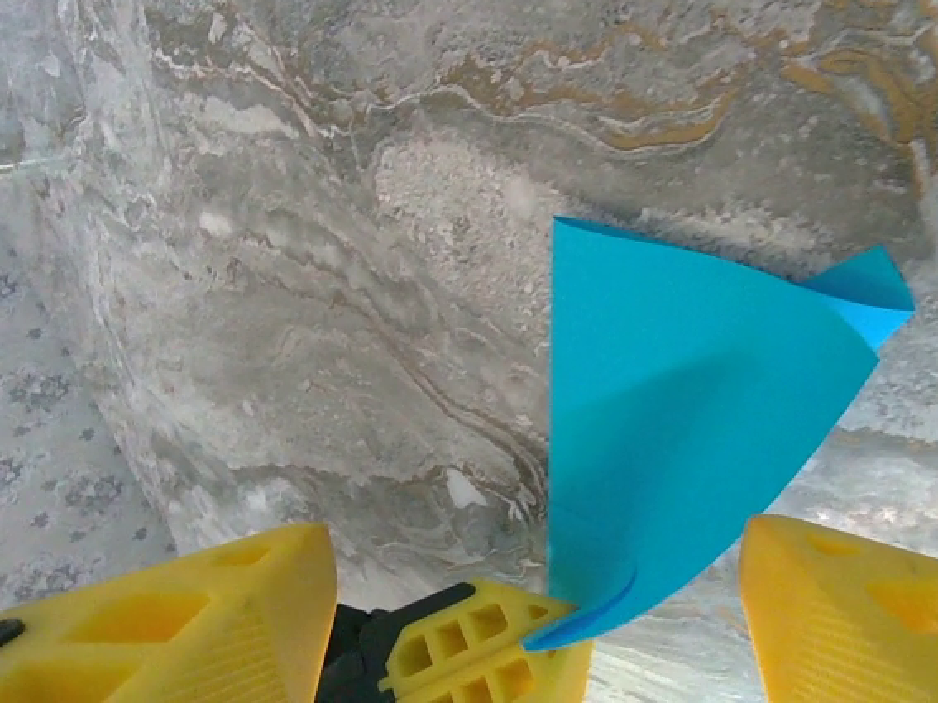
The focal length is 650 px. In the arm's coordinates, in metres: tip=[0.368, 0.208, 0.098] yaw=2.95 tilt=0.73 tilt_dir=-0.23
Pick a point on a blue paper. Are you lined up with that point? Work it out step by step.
Blue paper: pixel (703, 371)
Going straight down, the gripper lands at: (763, 357)
Error right in the image ≈ -0.014 m
Error up in the image ≈ -0.009 m
Image right, in the arm's axes = (cos(yaw), sin(yaw)) = (cos(2.95), sin(2.95)) = (-0.982, 0.190)
Image up, in the arm's axes = (-sin(yaw), cos(yaw)) = (-0.190, -0.982)
Move = error right × image right + error up × image up = -0.014 × (-0.982, 0.190) + (-0.009) × (-0.190, -0.982) = (0.015, 0.006) m
Target = tip + move = (0.368, 0.208) + (0.015, 0.006) = (0.383, 0.214) m
Length of the move = √(0.015² + 0.006²) = 0.016 m
Lined up (within 0.02 m)? 0.016 < 0.02, so yes
